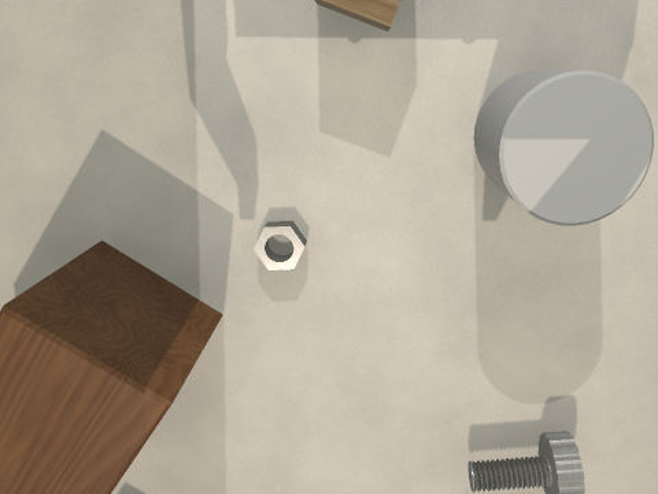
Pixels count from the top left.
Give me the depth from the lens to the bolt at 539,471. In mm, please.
About 231 millimeters

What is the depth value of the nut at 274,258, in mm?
About 227 millimeters

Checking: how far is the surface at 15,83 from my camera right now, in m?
About 0.22 meters

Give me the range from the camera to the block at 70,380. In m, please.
About 0.18 meters

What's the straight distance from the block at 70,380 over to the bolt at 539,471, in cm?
About 17 centimeters

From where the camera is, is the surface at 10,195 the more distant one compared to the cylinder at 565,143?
Yep

